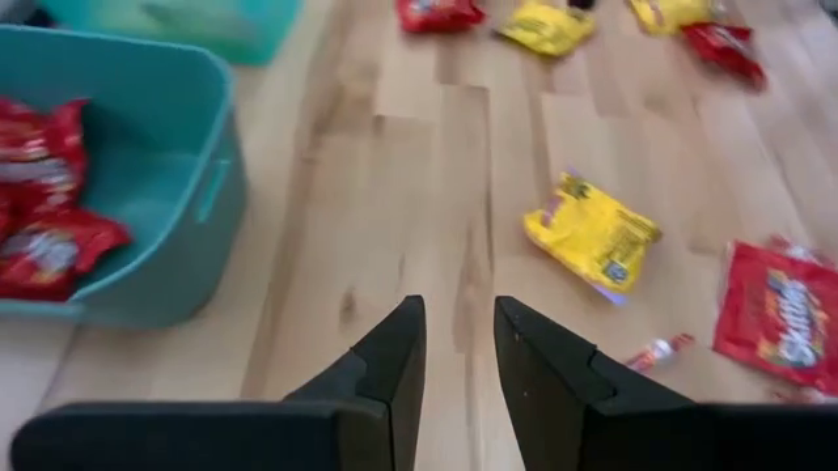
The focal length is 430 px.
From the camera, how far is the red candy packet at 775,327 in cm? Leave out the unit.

24.3

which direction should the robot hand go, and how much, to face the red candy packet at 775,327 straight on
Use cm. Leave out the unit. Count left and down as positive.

-19.4, 7.5

